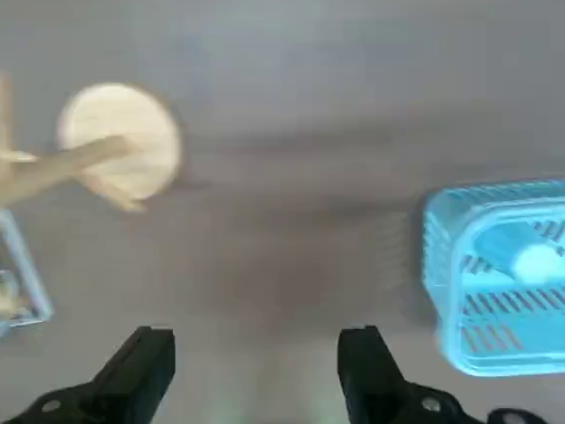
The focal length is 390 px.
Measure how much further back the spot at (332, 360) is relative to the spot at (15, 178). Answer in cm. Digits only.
32.1

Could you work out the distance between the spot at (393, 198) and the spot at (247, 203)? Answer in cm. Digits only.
19.7

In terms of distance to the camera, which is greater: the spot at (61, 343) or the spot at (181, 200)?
spot at (61, 343)

